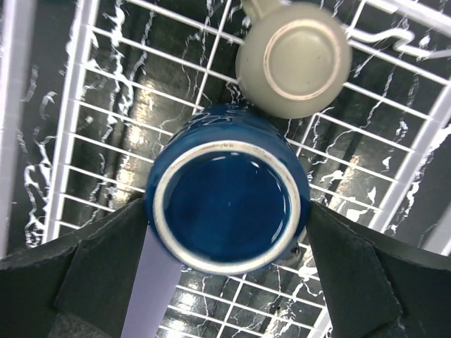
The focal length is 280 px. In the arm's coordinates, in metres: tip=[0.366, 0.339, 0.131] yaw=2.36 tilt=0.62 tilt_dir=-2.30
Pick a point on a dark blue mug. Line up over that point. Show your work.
Dark blue mug: at (227, 198)
Spot straight below the gripper: (225, 207)
Error right in the picture: about 0.002 m
Error up in the picture: about 0.011 m
Picture right, in the arm's axes = (cos(yaw), sin(yaw)) = (cos(2.36), sin(2.36)) = (-0.710, 0.704)
Picture up, in the arm's axes = (-sin(yaw), cos(yaw)) = (-0.704, -0.710)
Move = error right * picture right + error up * picture up = 0.002 * (-0.710, 0.704) + 0.011 * (-0.704, -0.710) = (-0.009, -0.006) m
Goal = tip + move = (0.366, 0.339) + (-0.009, -0.006) = (0.357, 0.333) m
Length of the move = sqrt((-0.009)^2 + (-0.006)^2) = 0.011 m
Lined up already (within 0.02 m)? 0.011 < 0.02, so yes
